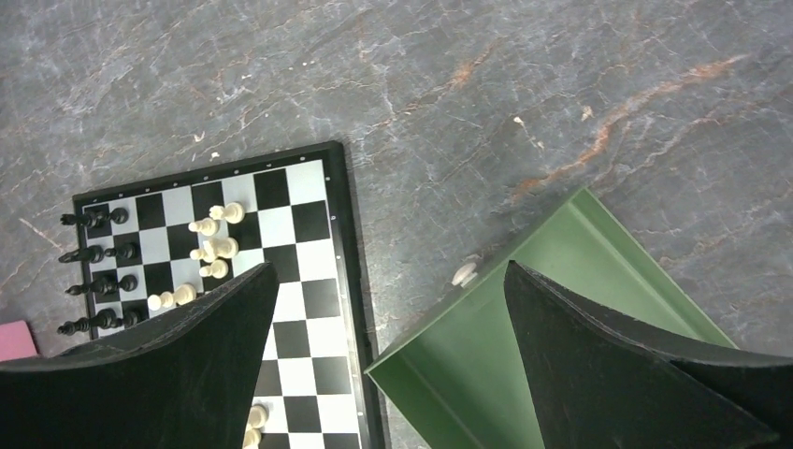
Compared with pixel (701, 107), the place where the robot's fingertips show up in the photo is lower.
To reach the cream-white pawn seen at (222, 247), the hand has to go left.
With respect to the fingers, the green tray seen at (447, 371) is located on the right.
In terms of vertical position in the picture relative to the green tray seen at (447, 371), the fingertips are further up.
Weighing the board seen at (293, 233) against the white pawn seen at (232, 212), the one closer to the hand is the board.
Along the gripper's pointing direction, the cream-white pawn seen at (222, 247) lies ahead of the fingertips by 0.121 m.
